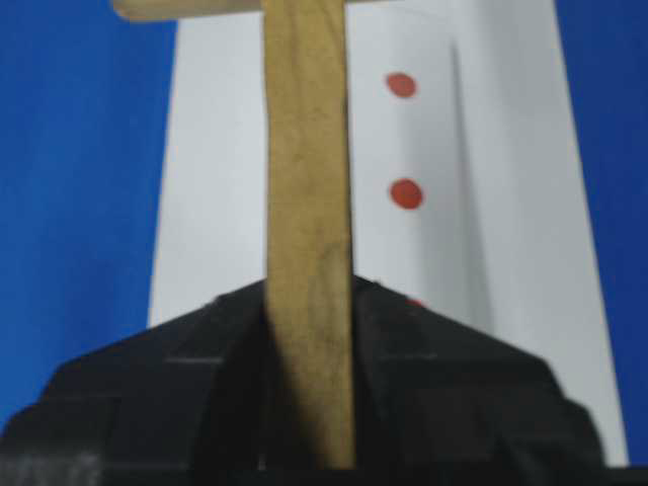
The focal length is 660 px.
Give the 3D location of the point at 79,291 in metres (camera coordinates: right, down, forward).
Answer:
(-0.101, 0.016, 0.276)

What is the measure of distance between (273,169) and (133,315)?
0.170 meters

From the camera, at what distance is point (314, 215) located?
0.126 meters

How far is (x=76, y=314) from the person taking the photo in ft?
0.894

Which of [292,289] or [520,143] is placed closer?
[292,289]

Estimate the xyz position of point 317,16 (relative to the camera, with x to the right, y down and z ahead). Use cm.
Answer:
(0.0, -4.7, 13.1)

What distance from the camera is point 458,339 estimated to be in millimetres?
95

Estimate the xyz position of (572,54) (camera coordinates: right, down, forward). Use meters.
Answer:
(0.152, -0.119, 0.394)

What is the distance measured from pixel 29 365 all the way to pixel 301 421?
0.586 ft

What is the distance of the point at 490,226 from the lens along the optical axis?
1.094 ft

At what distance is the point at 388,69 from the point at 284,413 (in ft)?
0.791

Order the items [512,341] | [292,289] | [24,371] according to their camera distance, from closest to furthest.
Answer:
1. [292,289]
2. [24,371]
3. [512,341]

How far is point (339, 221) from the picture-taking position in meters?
0.126

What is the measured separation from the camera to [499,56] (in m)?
0.375

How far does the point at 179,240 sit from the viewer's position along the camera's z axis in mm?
291

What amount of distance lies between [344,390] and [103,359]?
4.9 centimetres

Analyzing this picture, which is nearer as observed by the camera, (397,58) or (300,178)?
(300,178)

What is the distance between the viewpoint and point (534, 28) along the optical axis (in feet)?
1.281

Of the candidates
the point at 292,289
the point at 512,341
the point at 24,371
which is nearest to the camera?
the point at 292,289

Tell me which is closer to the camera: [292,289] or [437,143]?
[292,289]

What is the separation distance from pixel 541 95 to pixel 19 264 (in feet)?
0.936

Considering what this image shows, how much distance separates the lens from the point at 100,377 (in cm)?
8.3

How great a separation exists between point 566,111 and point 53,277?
0.285 metres
